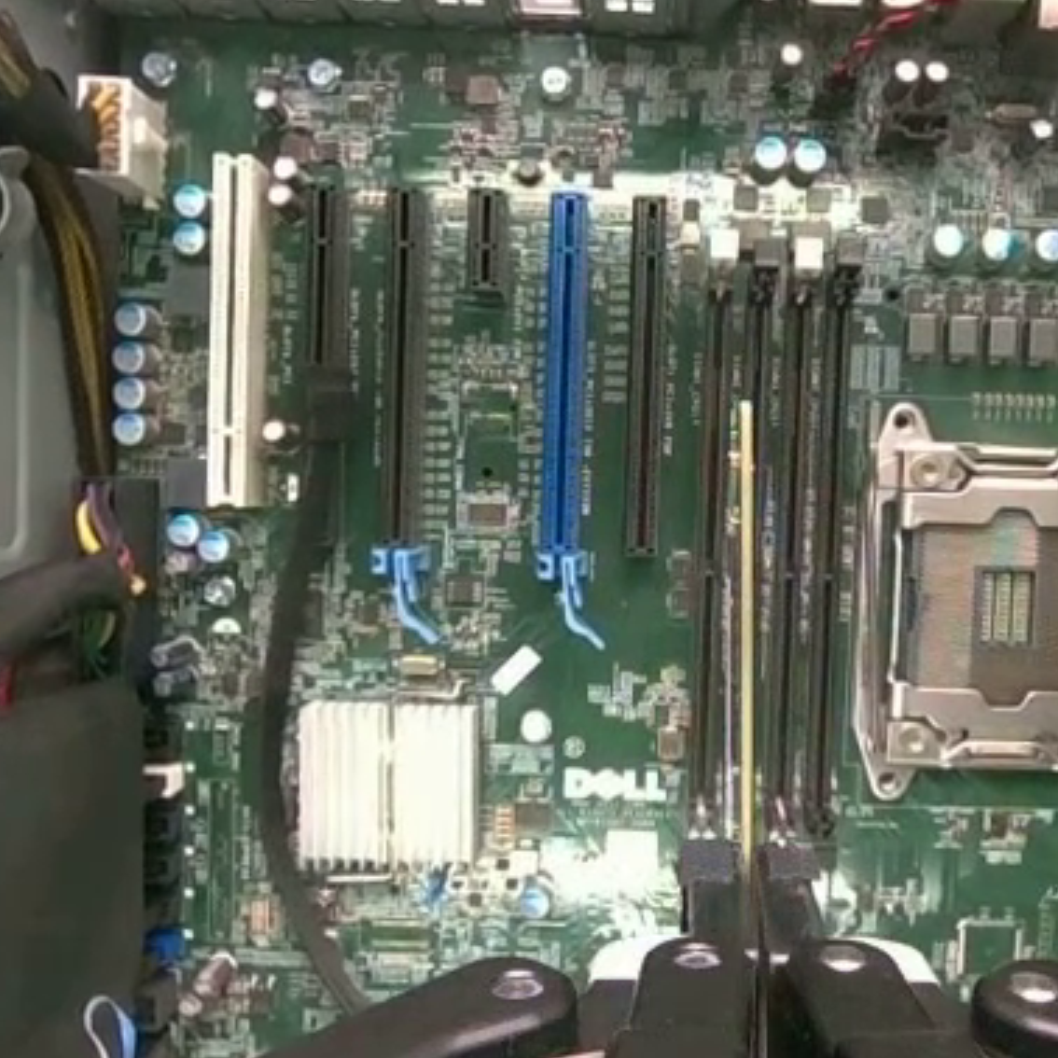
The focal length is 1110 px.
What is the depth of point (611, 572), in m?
0.286
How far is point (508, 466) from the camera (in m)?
0.284
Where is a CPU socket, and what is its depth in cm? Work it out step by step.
Pixel: (1003, 569)
Opposite edges: (1000, 769), (1010, 450)
Span in the image = √((1010 - 1000)² + (769 - 450)²) = 319 px
Real span ≈ 8.3 cm
Depth = focal length · real span / span in the image = 1110 · 8.3 / 319 = 28.9 cm
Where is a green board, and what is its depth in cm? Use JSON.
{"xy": [986, 869], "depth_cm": 29.2}
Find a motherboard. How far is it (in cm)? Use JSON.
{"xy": [773, 499], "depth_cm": 28.4}
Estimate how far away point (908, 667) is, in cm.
28.6
